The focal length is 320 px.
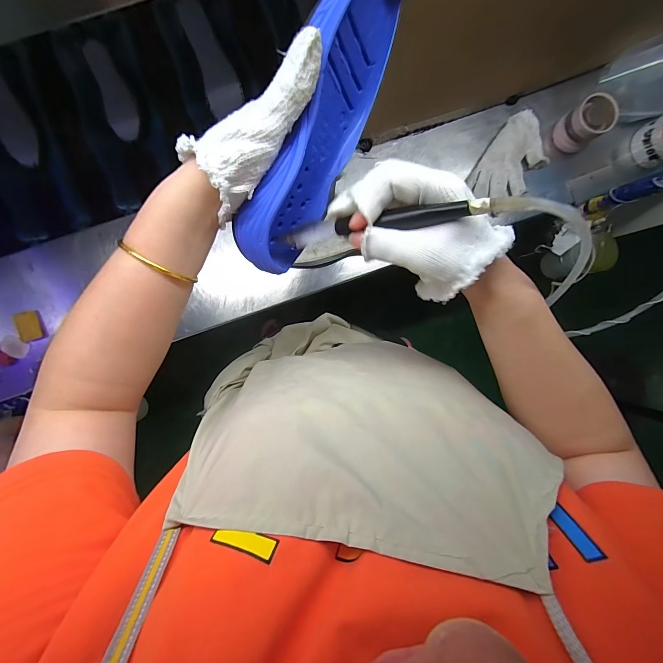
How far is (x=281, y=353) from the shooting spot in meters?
0.44

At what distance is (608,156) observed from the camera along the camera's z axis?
641mm

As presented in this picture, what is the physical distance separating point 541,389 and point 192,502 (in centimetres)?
26.8

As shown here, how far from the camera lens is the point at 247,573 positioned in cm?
14.6

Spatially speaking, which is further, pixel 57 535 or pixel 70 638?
pixel 57 535

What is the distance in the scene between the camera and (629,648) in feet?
0.44

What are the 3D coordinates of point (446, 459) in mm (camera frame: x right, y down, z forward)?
(71, 79, 196)

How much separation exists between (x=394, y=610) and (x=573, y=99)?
821 mm

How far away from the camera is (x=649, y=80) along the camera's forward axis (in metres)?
0.58

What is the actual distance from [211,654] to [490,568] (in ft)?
0.42

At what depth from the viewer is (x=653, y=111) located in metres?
0.58

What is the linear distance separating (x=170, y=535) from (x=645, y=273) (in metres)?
1.28

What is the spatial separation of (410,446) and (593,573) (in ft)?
0.33

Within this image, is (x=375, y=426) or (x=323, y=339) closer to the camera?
(x=375, y=426)

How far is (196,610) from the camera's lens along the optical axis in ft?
0.44

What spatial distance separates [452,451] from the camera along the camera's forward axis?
20.1cm

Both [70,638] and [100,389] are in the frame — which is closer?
[70,638]

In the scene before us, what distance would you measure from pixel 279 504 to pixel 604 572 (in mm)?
163

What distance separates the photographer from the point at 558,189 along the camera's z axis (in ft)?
2.03

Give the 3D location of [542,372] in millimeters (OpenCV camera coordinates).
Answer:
(168, 33, 255)

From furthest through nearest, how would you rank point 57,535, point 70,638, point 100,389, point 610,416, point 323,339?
point 323,339 → point 610,416 → point 100,389 → point 57,535 → point 70,638

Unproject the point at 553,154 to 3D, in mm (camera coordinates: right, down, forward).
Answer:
(429, -341, 617)

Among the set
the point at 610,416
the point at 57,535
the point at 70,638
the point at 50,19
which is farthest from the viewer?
the point at 50,19
